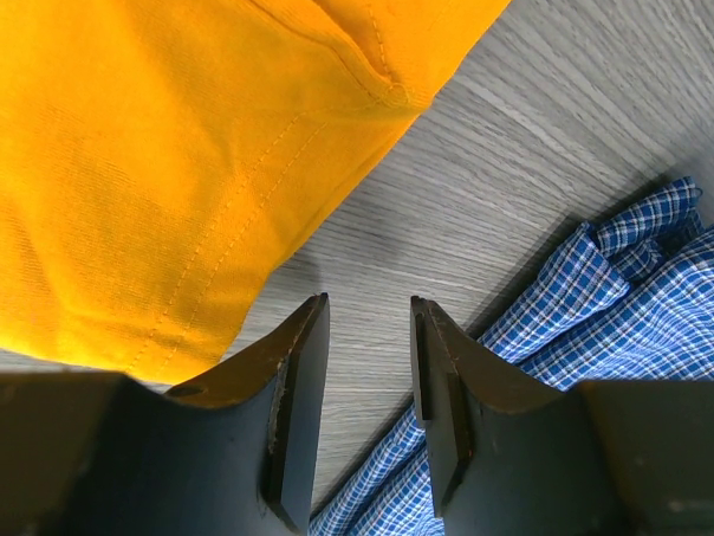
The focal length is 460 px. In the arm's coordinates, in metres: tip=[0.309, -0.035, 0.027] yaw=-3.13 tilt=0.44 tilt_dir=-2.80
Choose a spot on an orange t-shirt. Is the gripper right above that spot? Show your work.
Orange t-shirt: pixel (154, 146)
Where the gripper would land: (355, 278)
Offset right in the image ~ -0.047 m
Offset up in the image ~ 0.063 m
Image right, in the arm's axes = (cos(yaw), sin(yaw)) = (cos(-3.13), sin(-3.13)) = (-1.000, -0.012)
Image up, in the arm's axes = (-sin(yaw), cos(yaw)) = (0.012, -1.000)
Move = offset right * image right + offset up * image up = -0.047 * (-1.000, -0.012) + 0.063 * (0.012, -1.000) = (0.048, -0.062) m
New position = tip + move = (0.309, -0.035) + (0.048, -0.062) = (0.357, -0.097) m
Length of the move = sqrt(0.048**2 + (-0.062)**2) = 0.078 m
Lined up (within 0.02 m)? 0.078 >= 0.02, so no
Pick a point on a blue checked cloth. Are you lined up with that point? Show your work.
Blue checked cloth: pixel (615, 276)
Where the gripper would land: (355, 278)
Offset right in the image ~ 0.092 m
Offset up in the image ~ -0.008 m
Image right, in the arm's axes = (cos(yaw), sin(yaw)) = (cos(-3.13), sin(-3.13)) = (-1.000, -0.012)
Image up, in the arm's axes = (-sin(yaw), cos(yaw)) = (0.012, -1.000)
Move = offset right * image right + offset up * image up = 0.092 * (-1.000, -0.012) + (-0.008) * (0.012, -1.000) = (-0.092, 0.007) m
New position = tip + move = (0.309, -0.035) + (-0.092, 0.007) = (0.217, -0.028) m
Length of the move = sqrt((-0.092)**2 + 0.007**2) = 0.092 m
Lined up (within 0.02 m)? 0.092 >= 0.02, so no
